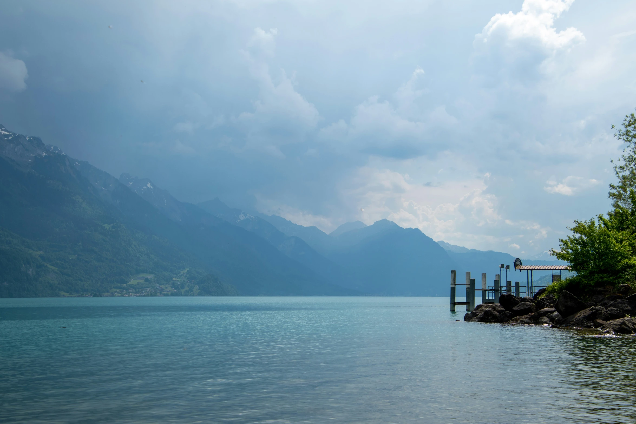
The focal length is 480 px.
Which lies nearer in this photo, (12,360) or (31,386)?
(31,386)

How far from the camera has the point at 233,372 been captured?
2459cm

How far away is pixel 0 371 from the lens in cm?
2586

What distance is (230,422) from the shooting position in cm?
1515

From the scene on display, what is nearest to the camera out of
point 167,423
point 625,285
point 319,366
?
point 167,423

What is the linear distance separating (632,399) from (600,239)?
34497 mm

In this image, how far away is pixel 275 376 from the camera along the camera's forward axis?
2339 centimetres

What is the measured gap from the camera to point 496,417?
51.2 ft

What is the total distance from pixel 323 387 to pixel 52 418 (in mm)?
10241

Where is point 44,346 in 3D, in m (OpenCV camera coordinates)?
(-21.22, 10.45, 37.59)

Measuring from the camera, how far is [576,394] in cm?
1869

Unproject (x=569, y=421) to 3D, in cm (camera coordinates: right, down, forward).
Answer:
(772, 644, 1487)

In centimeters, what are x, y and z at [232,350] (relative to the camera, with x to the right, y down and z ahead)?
(-600, 976, 3409)

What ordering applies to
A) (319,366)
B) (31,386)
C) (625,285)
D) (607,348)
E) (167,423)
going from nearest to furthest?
1. (167,423)
2. (31,386)
3. (319,366)
4. (607,348)
5. (625,285)

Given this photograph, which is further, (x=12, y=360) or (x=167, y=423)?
(x=12, y=360)

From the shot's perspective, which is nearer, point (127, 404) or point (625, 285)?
point (127, 404)

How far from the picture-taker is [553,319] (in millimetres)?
48469

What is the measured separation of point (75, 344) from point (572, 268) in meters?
46.8

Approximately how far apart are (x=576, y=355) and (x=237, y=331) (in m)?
33.8

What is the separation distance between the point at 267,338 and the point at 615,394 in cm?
3002

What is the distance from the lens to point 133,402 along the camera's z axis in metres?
18.1

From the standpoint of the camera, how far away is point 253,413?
646 inches

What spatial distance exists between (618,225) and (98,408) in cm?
5385
